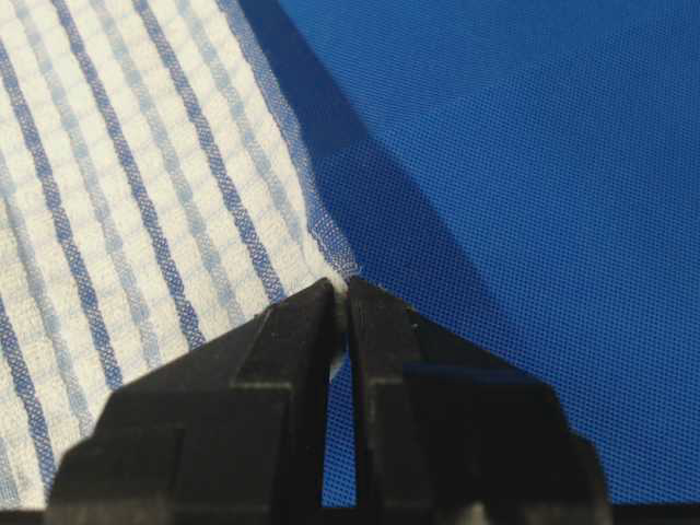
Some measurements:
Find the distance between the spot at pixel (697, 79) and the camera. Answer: Around 23 cm
